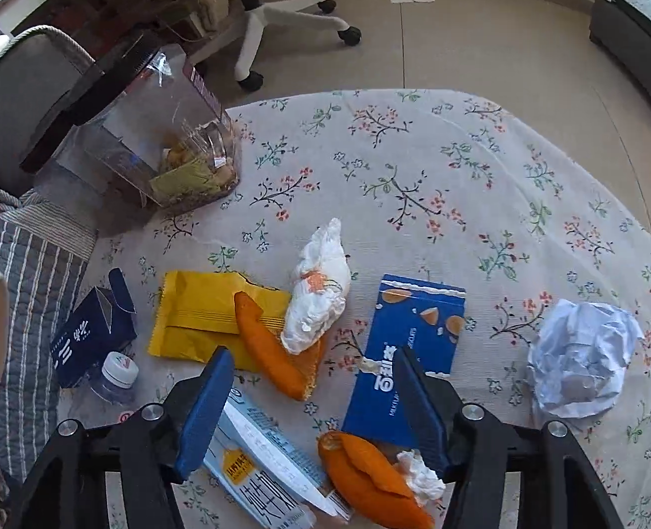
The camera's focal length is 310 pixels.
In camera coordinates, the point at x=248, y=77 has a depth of 71.0 cm.
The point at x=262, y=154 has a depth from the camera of 28.3 cm.
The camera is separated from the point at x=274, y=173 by 26.8 cm.
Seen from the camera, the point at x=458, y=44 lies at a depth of 66.4 cm.
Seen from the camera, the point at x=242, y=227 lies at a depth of 25.4 cm.
